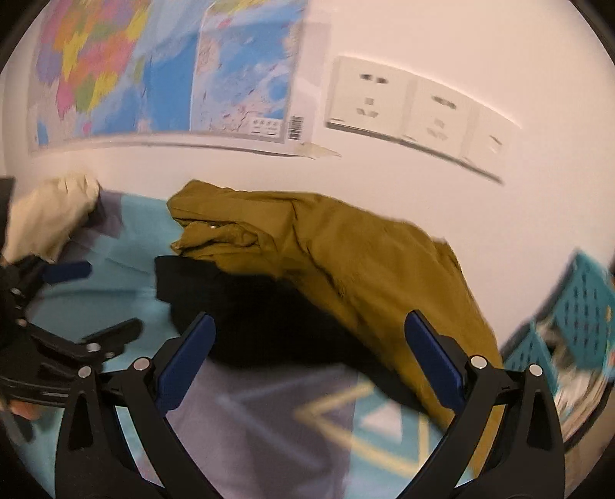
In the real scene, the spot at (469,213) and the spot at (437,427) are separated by 28.6cm, point to point.
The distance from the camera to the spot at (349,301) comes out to 19.3cm.
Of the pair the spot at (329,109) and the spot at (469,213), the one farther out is the spot at (469,213).
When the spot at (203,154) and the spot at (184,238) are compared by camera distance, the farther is the spot at (203,154).
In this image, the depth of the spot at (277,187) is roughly 31.8cm.
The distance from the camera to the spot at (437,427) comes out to 14.7cm.
